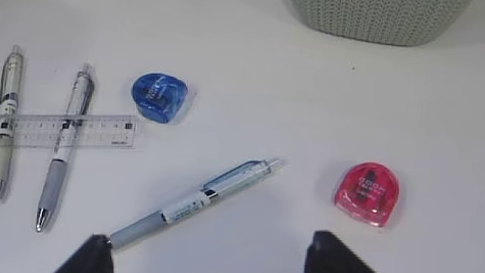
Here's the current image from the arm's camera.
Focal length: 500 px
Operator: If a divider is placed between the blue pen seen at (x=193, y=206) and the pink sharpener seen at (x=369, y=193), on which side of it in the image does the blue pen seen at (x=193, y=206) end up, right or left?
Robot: left
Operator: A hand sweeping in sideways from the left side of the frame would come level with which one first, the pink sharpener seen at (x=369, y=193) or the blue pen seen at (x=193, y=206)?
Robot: the blue pen
